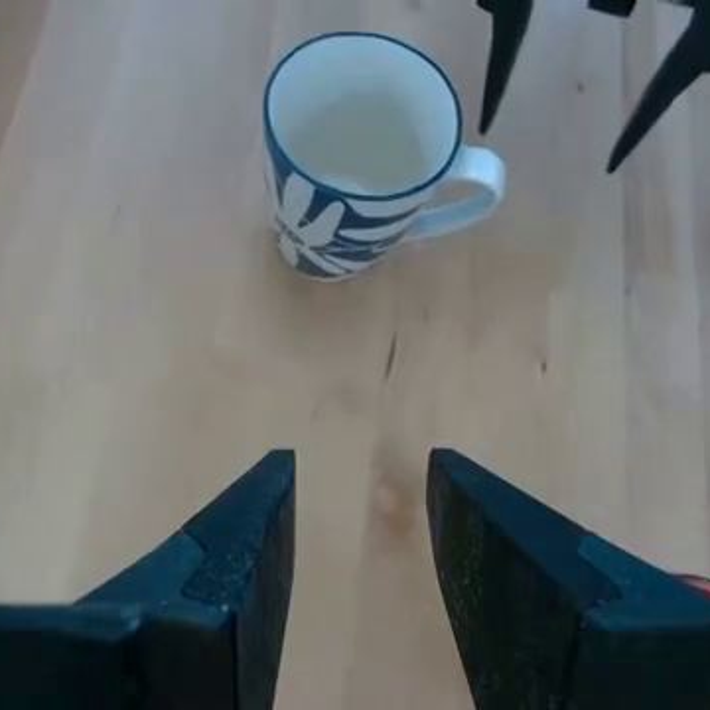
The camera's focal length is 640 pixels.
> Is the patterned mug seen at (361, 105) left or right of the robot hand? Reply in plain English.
Horizontally, the patterned mug seen at (361, 105) is offset from the gripper to the right.
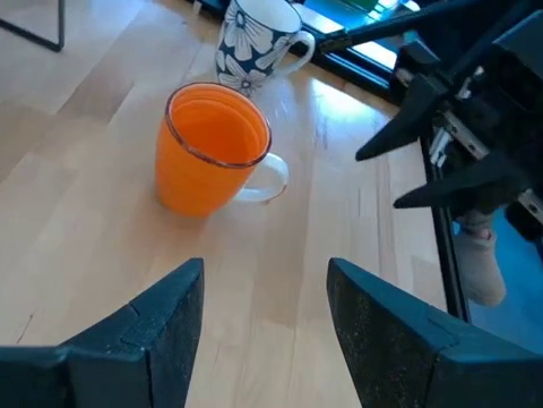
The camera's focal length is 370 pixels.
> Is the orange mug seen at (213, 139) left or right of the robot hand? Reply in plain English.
Horizontally, the orange mug seen at (213, 139) is offset from the gripper to the left.
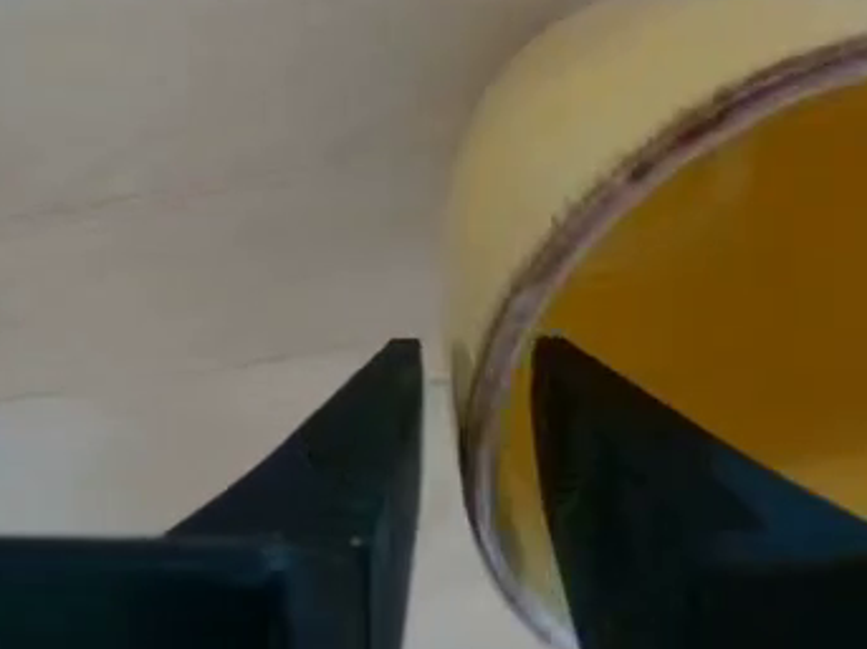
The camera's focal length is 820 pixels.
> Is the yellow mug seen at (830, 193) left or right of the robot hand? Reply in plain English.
Horizontally, the yellow mug seen at (830, 193) is offset from the gripper to the right.
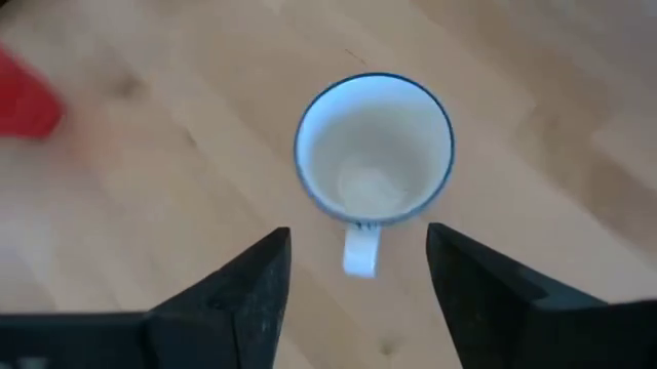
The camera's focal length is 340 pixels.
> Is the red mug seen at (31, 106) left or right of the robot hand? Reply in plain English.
Horizontally, the red mug seen at (31, 106) is offset from the gripper to the left.
